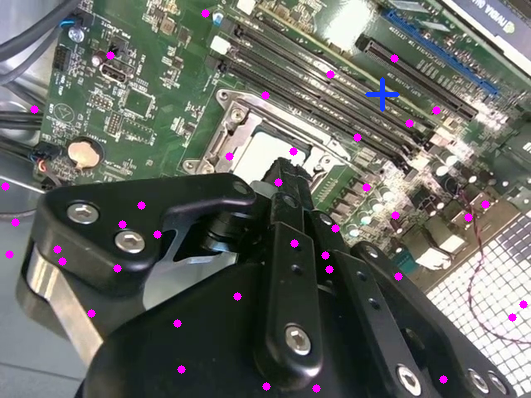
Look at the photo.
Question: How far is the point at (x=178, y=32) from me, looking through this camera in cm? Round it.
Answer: 18

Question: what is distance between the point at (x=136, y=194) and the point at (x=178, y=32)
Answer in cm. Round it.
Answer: 14

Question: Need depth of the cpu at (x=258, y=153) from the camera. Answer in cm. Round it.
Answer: 22

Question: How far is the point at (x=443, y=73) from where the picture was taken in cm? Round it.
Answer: 20

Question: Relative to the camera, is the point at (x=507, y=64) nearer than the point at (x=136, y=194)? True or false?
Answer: False.

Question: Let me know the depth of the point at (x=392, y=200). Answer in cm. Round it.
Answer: 26

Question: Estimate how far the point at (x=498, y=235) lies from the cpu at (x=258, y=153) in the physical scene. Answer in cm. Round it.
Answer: 18

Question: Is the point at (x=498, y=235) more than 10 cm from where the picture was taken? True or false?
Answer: True.

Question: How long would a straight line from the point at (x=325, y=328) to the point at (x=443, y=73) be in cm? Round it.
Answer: 19

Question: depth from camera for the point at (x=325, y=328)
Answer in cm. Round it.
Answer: 8

